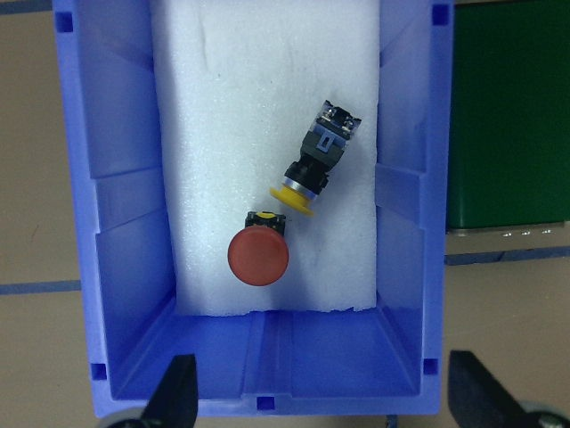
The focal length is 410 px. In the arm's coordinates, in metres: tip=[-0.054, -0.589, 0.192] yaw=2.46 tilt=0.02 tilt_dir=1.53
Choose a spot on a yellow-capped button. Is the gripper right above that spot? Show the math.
Yellow-capped button: pixel (294, 197)
Where the gripper would land: (301, 258)
Gap right in the image ≈ -0.005 m
Gap up in the image ≈ 0.052 m
Image right, in the arm's axes = (cos(yaw), sin(yaw)) = (cos(2.46), sin(2.46)) = (-0.777, 0.630)
Image up, in the arm's axes = (-sin(yaw), cos(yaw)) = (-0.630, -0.777)
Move = gap right × image right + gap up × image up = -0.005 × (-0.777, 0.630) + 0.052 × (-0.630, -0.777) = (-0.029, -0.044) m
Target = tip + move = (-0.054, -0.589) + (-0.029, -0.044) = (-0.083, -0.633) m
Length of the move = √((-0.029)² + (-0.044)²) = 0.053 m
Lined up (within 0.02 m)? 0.053 ≥ 0.02, so no
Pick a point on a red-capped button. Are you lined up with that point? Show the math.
Red-capped button: pixel (259, 258)
Where the gripper would land: (301, 258)
Gap right in the image ≈ -0.029 m
Gap up in the image ≈ 0.019 m
Image right, in the arm's axes = (cos(yaw), sin(yaw)) = (cos(2.46), sin(2.46)) = (-0.777, 0.630)
Image up, in the arm's axes = (-sin(yaw), cos(yaw)) = (-0.630, -0.777)
Move = gap right × image right + gap up × image up = -0.029 × (-0.777, 0.630) + 0.019 × (-0.630, -0.777) = (0.011, -0.033) m
Target = tip + move = (-0.054, -0.589) + (0.011, -0.033) = (-0.043, -0.622) m
Length of the move = √(0.011² + (-0.033)²) = 0.035 m
Lined up (within 0.02 m)? 0.035 ≥ 0.02, so no
